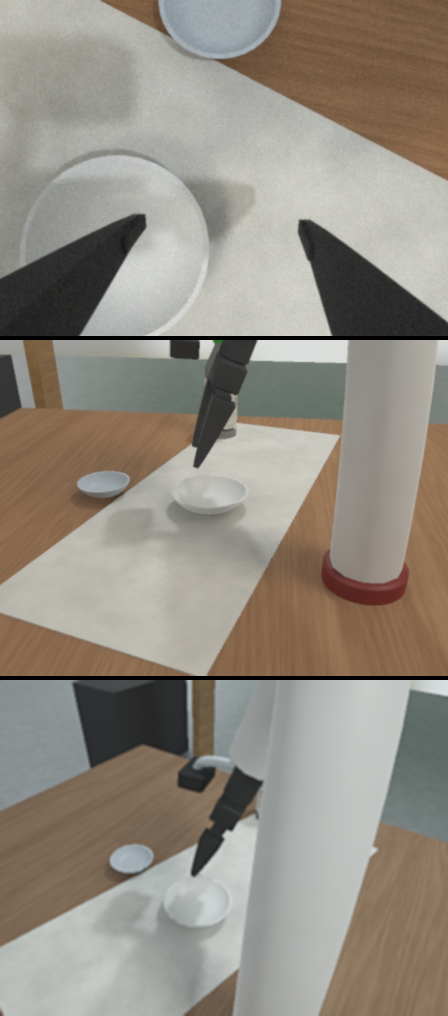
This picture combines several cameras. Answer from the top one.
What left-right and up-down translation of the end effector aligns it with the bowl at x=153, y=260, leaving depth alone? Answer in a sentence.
Translate 46 mm to the left and 43 mm down.
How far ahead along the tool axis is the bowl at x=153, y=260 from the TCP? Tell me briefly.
32 mm along the approach axis.
